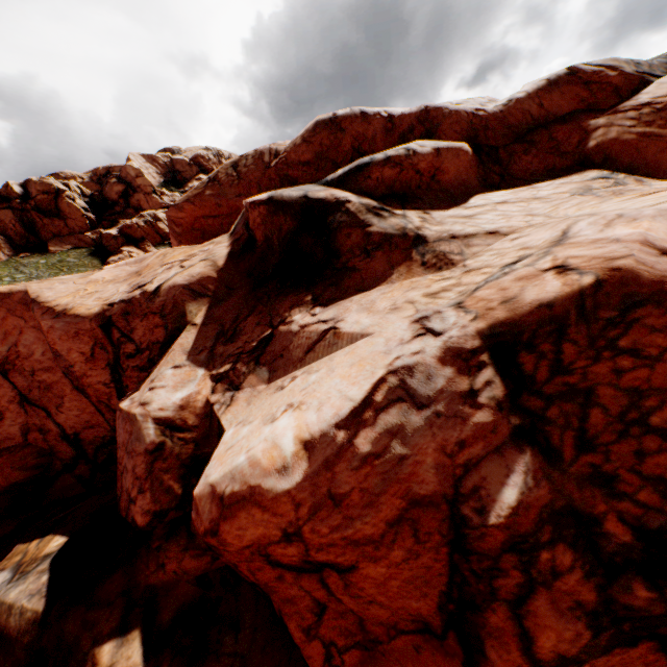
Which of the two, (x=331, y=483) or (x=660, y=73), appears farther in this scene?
(x=660, y=73)

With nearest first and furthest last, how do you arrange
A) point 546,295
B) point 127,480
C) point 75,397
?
1. point 546,295
2. point 127,480
3. point 75,397

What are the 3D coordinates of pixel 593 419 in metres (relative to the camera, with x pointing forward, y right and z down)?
(5.59, 4.36, 1.44)

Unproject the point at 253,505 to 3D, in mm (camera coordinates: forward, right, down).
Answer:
(5977, -1429, 3091)

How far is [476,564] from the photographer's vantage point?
560 centimetres

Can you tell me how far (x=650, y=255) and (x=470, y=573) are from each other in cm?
655

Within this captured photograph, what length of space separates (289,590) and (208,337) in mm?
8617

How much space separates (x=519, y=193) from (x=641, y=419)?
11.6 m

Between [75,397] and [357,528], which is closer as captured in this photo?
[357,528]

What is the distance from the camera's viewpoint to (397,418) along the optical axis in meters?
6.21

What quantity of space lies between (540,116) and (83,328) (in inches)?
960

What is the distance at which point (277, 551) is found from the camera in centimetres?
631

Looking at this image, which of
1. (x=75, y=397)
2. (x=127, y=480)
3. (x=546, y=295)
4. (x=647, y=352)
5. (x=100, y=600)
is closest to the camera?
(x=647, y=352)

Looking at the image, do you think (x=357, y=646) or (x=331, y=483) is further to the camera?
(x=357, y=646)

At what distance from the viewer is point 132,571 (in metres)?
9.28

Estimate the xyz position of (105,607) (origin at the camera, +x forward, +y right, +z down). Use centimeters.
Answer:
(862, -588, 707)

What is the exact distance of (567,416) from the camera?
577 centimetres

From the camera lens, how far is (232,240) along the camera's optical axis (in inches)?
666

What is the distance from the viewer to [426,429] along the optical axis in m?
6.04

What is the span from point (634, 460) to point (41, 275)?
64.4 metres

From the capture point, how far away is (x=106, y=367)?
14.9 metres

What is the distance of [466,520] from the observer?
5.54 m

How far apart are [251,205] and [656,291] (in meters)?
13.7
